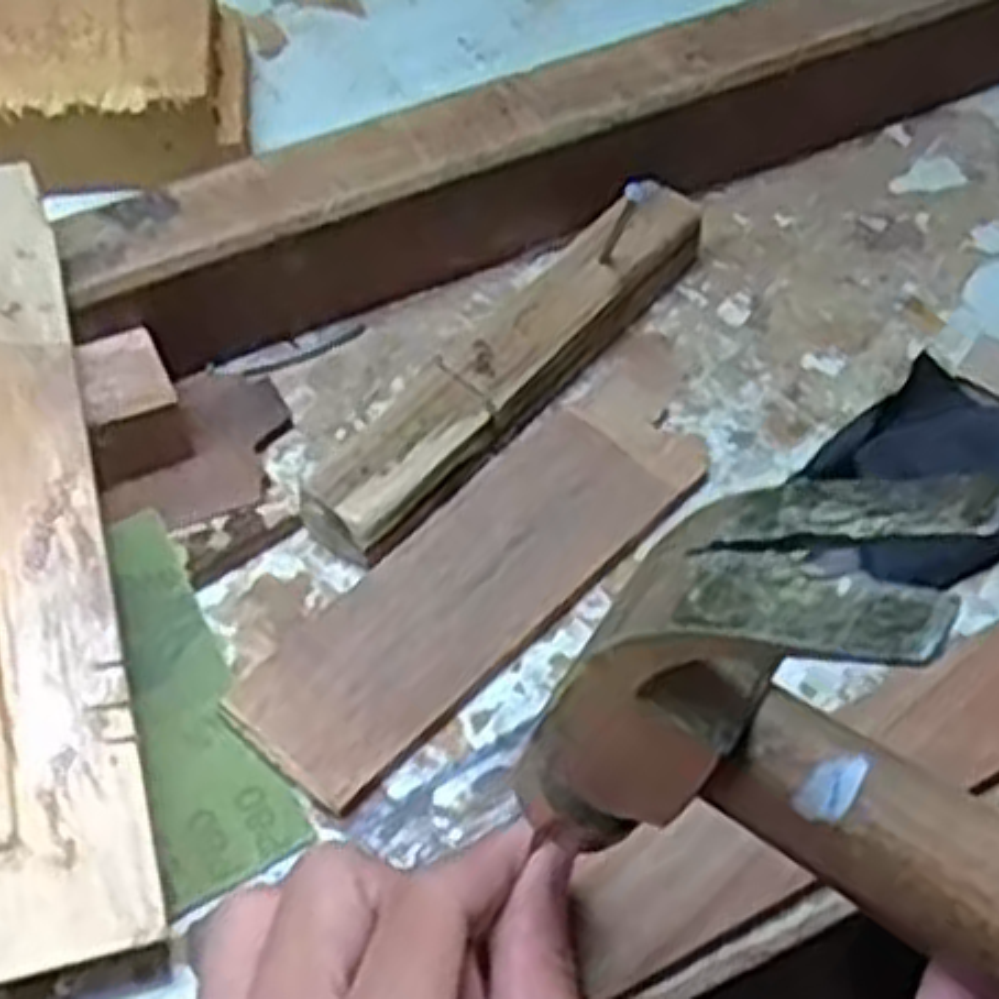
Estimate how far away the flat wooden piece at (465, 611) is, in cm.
41.1
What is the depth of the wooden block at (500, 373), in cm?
44.5
